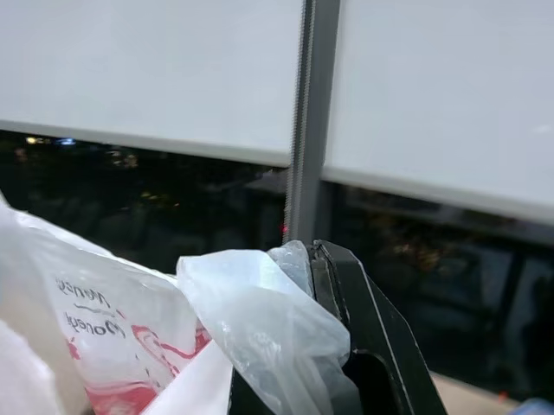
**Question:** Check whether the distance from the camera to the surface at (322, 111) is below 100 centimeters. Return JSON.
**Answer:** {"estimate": true}

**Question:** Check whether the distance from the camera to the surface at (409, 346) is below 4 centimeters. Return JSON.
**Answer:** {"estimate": false}

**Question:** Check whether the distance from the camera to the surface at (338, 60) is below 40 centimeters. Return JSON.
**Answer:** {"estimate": false}

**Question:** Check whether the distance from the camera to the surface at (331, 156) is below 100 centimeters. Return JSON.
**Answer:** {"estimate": true}

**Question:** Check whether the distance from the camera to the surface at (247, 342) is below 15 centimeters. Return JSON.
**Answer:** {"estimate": true}

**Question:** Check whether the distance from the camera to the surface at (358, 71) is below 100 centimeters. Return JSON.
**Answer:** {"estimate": true}

